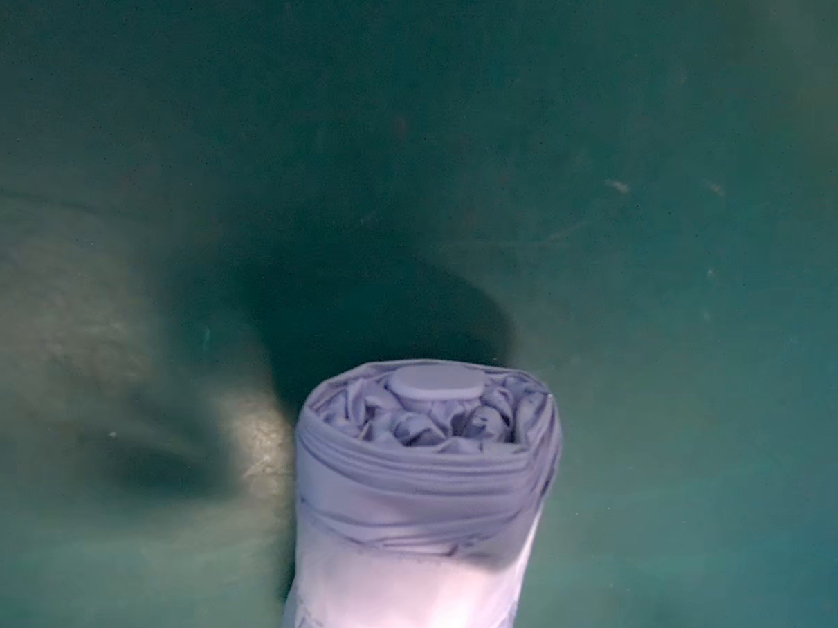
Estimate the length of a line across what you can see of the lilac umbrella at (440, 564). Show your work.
True span ≈ 5.1 cm
Endpoints: (295, 556), (525, 570)
Span in the image = √((525 − 295)² + (570 − 556)²) = 230 px
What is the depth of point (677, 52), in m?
0.106
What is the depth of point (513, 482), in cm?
9.1
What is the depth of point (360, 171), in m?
0.095
